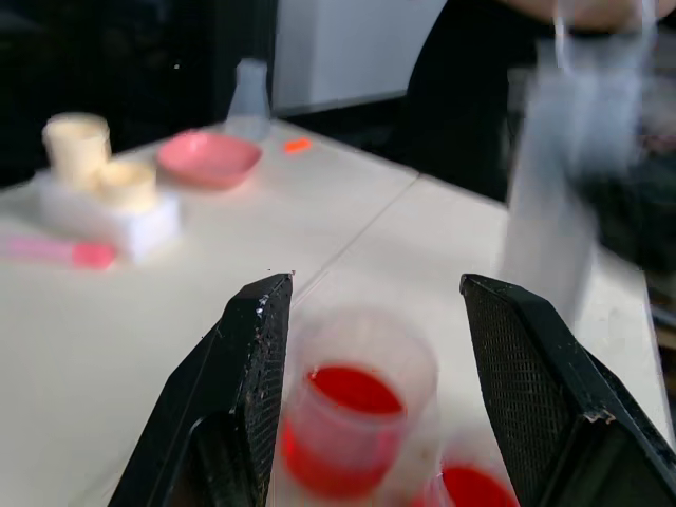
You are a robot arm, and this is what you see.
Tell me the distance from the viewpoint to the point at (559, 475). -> 6.2 centimeters
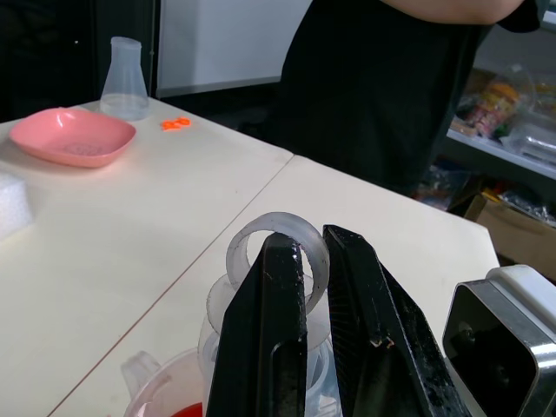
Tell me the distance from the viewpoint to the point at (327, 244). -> 9.1 centimeters
